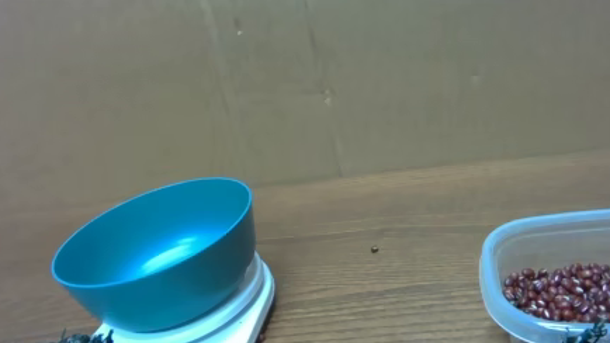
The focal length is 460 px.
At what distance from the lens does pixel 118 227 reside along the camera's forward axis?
1.455ft

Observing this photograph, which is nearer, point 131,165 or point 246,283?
point 246,283

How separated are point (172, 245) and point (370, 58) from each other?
0.328m

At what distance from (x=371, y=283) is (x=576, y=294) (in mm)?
178

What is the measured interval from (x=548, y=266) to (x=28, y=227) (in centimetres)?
77.8

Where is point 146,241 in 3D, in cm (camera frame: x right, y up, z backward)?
(-15.4, -6.9, -45.5)

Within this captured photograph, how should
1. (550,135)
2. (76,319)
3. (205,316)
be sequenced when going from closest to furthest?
1. (205,316)
2. (76,319)
3. (550,135)

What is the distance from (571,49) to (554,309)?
14.40 inches

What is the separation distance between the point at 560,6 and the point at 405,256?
33.3cm

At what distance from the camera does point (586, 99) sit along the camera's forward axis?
52.6cm

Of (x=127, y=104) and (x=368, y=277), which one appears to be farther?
(x=127, y=104)

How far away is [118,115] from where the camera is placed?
71.6 cm

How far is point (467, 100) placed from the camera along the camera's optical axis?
0.567 meters

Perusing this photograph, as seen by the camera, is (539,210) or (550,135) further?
(550,135)

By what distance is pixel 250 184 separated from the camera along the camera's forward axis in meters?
0.700

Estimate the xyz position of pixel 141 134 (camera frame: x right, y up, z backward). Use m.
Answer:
(-0.249, 0.056, -0.718)

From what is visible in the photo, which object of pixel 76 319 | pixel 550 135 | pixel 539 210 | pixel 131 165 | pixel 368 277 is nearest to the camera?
pixel 368 277

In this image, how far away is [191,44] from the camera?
2.092 ft

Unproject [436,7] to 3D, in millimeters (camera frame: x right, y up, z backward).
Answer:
(155, 192, -535)

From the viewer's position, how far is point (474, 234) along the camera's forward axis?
443 mm

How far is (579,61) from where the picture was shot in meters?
0.514

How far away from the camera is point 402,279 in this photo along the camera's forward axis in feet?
1.331

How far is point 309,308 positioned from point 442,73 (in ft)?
1.102
